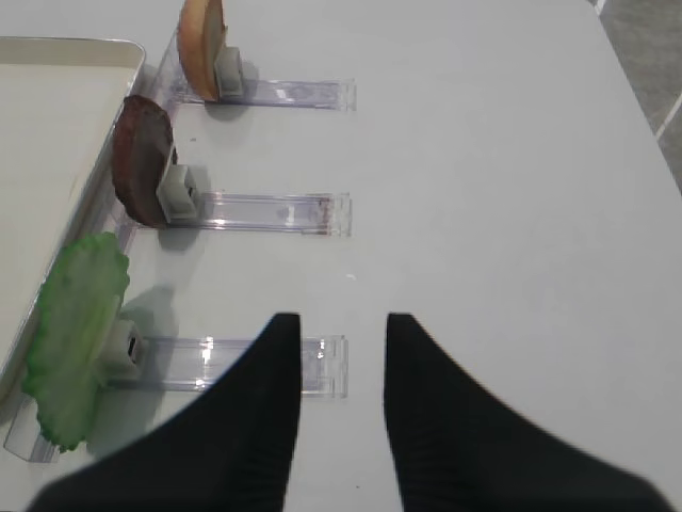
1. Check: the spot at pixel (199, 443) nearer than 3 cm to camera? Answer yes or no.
No.
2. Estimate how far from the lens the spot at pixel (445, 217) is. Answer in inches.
16.2
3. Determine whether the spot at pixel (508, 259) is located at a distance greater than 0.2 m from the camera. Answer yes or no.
Yes.
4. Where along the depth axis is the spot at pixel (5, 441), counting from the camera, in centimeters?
29.9
